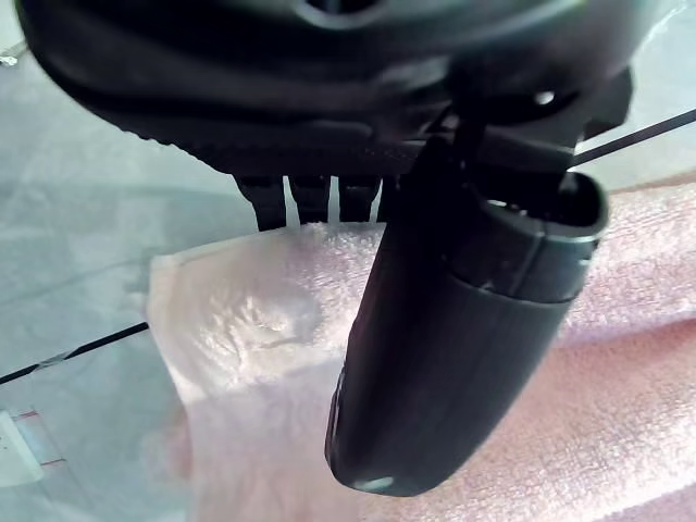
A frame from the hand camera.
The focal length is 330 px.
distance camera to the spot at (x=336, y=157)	3 in
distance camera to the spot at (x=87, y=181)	10 in
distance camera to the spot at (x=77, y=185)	10 in
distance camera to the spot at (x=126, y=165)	9 in
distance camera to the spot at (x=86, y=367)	12 in
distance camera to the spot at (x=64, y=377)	12 in
